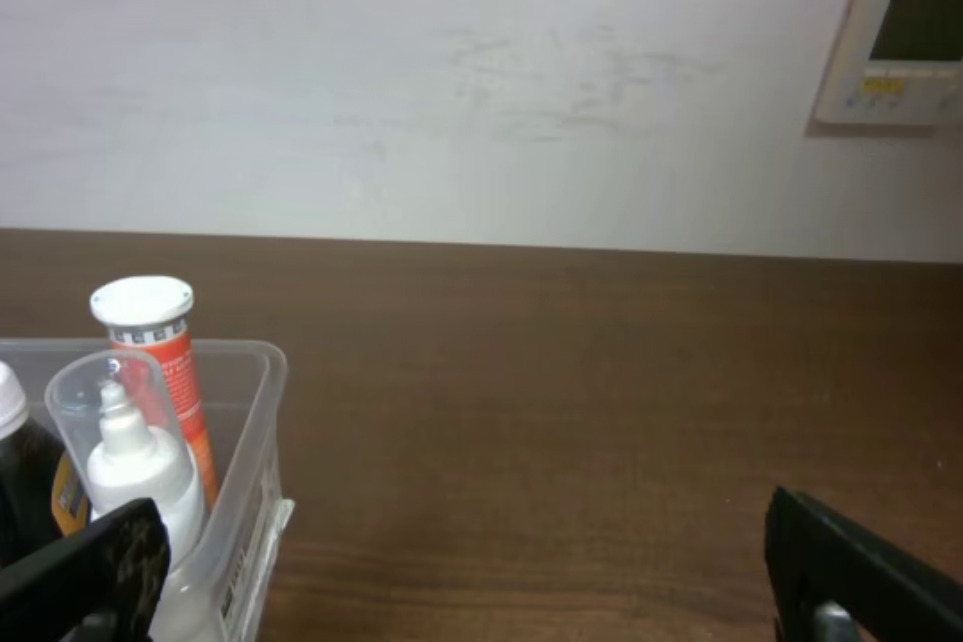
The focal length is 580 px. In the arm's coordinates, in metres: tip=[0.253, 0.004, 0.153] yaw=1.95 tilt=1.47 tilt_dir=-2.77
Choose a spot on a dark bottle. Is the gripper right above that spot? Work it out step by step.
Dark bottle: pixel (16, 487)
Spot straight below the gripper: below the image
Gap right in the image ≈ -0.160 m
Gap up in the image ≈ 0.091 m
Image right, in the arm's axes = (cos(yaw), sin(yaw)) = (cos(1.95), sin(1.95)) = (-0.370, 0.929)
Image up, in the arm's axes = (-sin(yaw), cos(yaw)) = (-0.929, -0.370)
Move = gap right * image right + gap up * image up = -0.160 * (-0.370, 0.929) + 0.091 * (-0.929, -0.370) = (-0.025, -0.182) m
Goal = tip + move = (0.253, 0.004) + (-0.025, -0.182) = (0.228, -0.178) m
Distance to move = sqrt((-0.025)^2 + (-0.182)^2) = 0.184 m
Lined up (within 0.02 m)? 0.184 >= 0.02, so no
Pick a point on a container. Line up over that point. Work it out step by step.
Container: pixel (220, 580)
Spot straight below the gripper: below the image
Gap right in the image ≈ -0.067 m
Gap up in the image ≈ 0.049 m
Image right, in the arm's axes = (cos(yaw), sin(yaw)) = (cos(1.95), sin(1.95)) = (-0.370, 0.929)
Image up, in the arm's axes = (-sin(yaw), cos(yaw)) = (-0.929, -0.370)
Move = gap right * image right + gap up * image up = -0.067 * (-0.370, 0.929) + 0.049 * (-0.929, -0.370) = (-0.021, -0.080) m
Goal = tip + move = (0.253, 0.004) + (-0.021, -0.080) = (0.232, -0.076) m
Distance to move = sqrt((-0.021)^2 + (-0.080)^2) = 0.083 m
Lined up already (within 0.02 m)? 0.083 >= 0.02, so no
